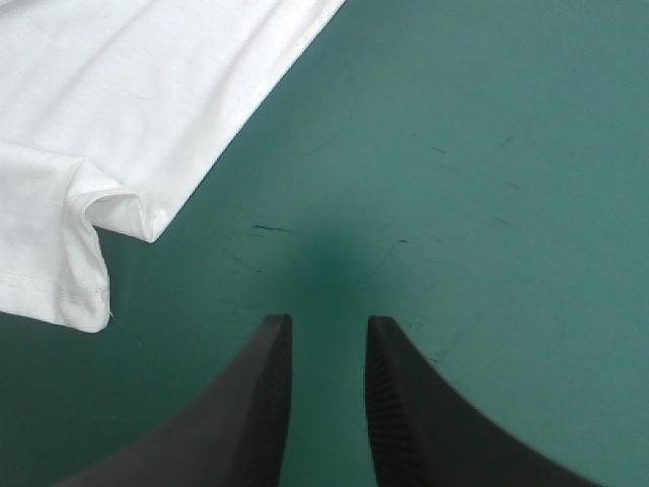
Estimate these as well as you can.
In three-dimensional space, how far apart are the spot at pixel (623, 154) and the spot at pixel (86, 444)?
A: 19.6 cm
B: 34.3 cm
B

In three-dimensional space, how far apart are the spot at pixel (602, 26) and the spot at pixel (593, 29) (cm)?
0.5 cm

In three-dimensional space, how far apart are the spot at pixel (478, 338) and the spot at pixel (369, 125)?
A: 13.5 cm
B: 20.0 cm
A

How far is the spot at pixel (86, 444) from me, looking through this camera?
A: 58.1 cm
B: 40.6 cm
C: 28.4 cm
C

Please report the distance between the lens and the spot at pixel (593, 29).
A: 118.9 cm
B: 28.7 cm
C: 58.4 cm
D: 14.1 cm
B

Give me the depth of the spot at pixel (623, 154).
A: 28.5 cm
B: 8.2 cm
C: 15.3 cm
A

Give the depth of the spot at pixel (369, 125) relative to the camera.
A: 61.8 cm
B: 13.4 cm
C: 28.8 cm
C

Report the depth value at the spot at pixel (602, 26).
A: 28.7 cm
B: 13.2 cm
A

